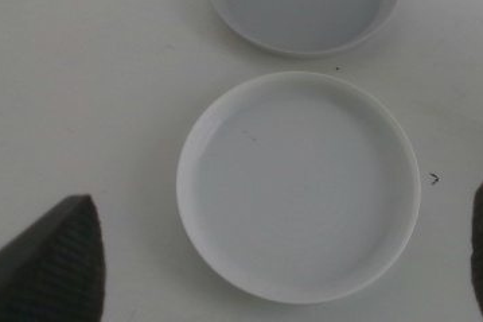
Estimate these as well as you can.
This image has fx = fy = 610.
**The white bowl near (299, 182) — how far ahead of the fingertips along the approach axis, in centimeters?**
32.8 cm

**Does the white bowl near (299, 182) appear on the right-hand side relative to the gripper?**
yes

